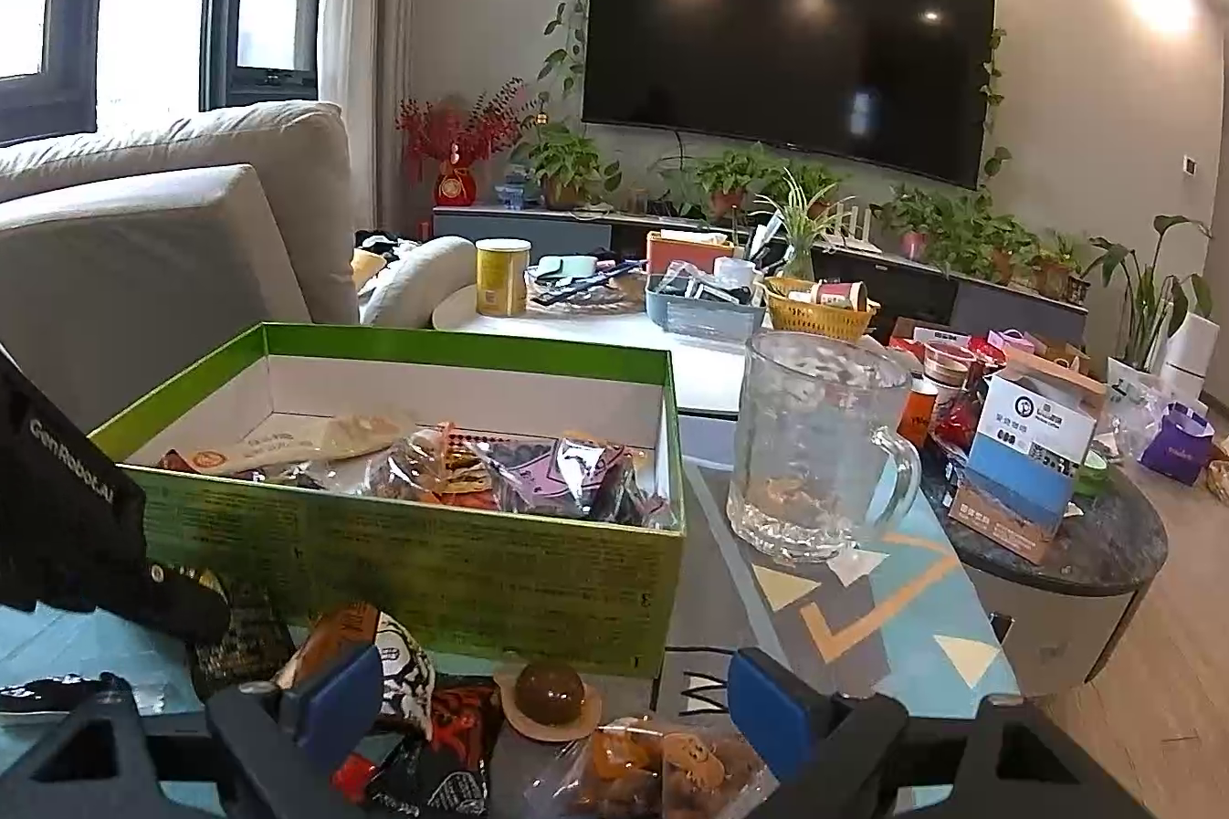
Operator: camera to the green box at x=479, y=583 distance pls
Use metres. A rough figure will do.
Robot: 0.24 m
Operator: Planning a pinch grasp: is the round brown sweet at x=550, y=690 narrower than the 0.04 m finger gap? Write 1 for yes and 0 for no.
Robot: 1
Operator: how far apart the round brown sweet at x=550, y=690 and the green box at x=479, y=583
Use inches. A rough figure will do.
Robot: 2 in
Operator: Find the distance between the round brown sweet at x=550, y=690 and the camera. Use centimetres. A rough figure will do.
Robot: 23 cm
